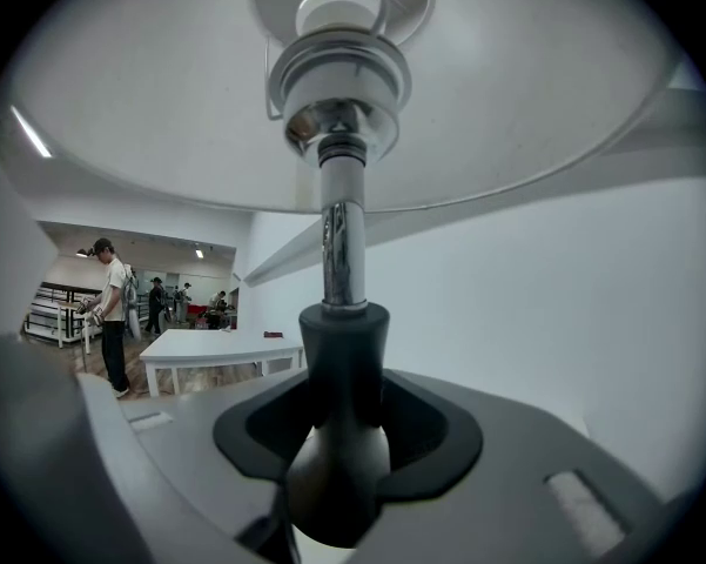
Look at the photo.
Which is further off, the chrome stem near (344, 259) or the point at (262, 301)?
The more distant is the point at (262, 301).
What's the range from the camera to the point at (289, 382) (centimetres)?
It's roughly 8.0 centimetres from the lens.
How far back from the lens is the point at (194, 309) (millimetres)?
About 3873 millimetres from the camera.
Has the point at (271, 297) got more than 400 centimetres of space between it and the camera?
No.
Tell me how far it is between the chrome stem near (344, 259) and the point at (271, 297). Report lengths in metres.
Best guess: 1.949 metres.
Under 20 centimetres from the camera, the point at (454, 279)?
No.
